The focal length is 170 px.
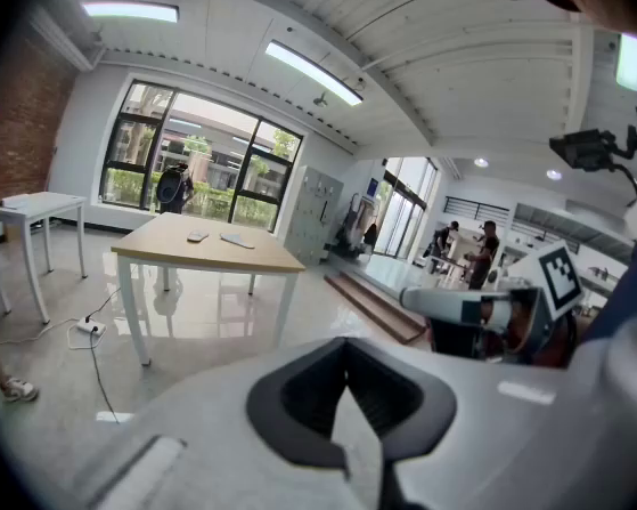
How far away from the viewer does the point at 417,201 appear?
18.271 ft

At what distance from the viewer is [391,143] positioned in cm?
263.1

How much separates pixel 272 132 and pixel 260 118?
36.6 centimetres

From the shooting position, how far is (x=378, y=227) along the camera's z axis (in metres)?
5.061

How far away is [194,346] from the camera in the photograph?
3.224ft

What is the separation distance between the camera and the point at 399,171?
15.253 ft

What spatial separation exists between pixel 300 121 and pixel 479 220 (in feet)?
23.007

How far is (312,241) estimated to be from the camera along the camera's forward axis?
10.947 feet

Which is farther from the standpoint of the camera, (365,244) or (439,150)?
(365,244)

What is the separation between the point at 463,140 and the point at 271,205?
348.1 cm

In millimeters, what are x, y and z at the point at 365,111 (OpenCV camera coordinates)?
(647, -2140, 2026)

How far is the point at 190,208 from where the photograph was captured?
2713 mm

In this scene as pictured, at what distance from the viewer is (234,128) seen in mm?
2518

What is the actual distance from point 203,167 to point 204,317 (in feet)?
8.722

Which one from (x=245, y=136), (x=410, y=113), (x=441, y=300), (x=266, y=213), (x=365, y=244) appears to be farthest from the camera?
(x=365, y=244)

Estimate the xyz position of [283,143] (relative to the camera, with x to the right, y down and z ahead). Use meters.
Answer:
(-0.734, -2.200, 3.021)

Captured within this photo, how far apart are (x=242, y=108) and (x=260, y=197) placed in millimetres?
1698

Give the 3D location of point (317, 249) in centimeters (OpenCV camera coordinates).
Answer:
(-2.4, -11.5, 345.1)

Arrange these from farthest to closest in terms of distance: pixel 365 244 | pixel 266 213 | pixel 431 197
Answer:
pixel 431 197
pixel 365 244
pixel 266 213

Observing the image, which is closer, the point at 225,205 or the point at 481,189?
the point at 225,205

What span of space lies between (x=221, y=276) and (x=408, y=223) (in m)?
6.090

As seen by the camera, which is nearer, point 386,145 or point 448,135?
point 448,135

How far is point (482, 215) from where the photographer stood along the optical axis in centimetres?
481.3
